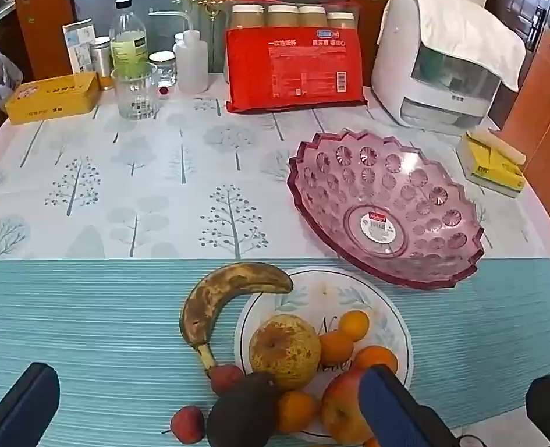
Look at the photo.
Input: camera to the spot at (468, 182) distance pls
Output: Estimated at 61.9 cm.
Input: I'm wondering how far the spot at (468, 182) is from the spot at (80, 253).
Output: 66.7 cm or so.
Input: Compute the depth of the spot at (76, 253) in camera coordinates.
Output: 38.9 cm.
